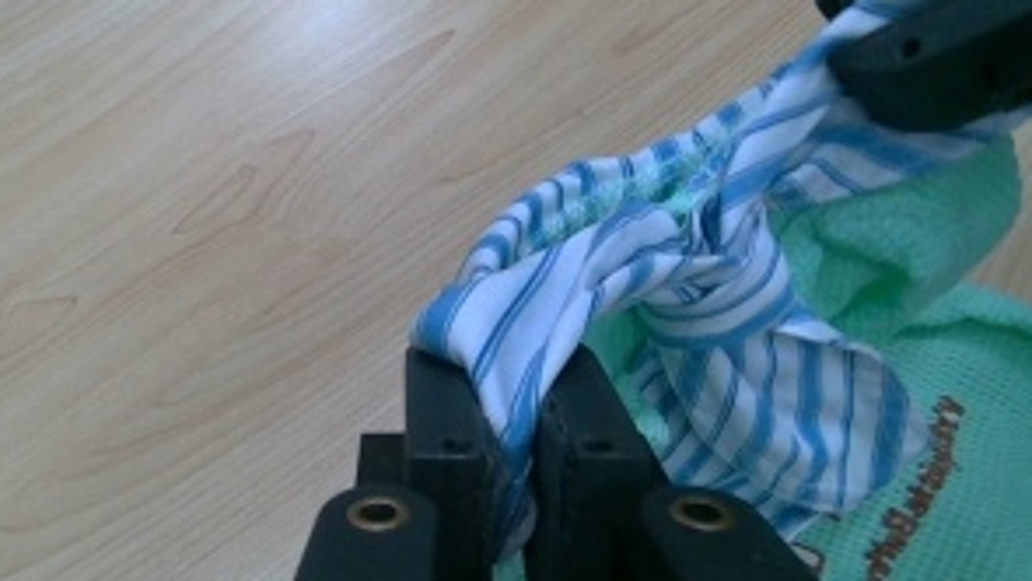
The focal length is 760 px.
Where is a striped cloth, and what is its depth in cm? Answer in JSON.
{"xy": [638, 236], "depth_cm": 9.2}
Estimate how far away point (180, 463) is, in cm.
21.6
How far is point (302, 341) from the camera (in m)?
0.232
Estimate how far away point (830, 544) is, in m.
0.192
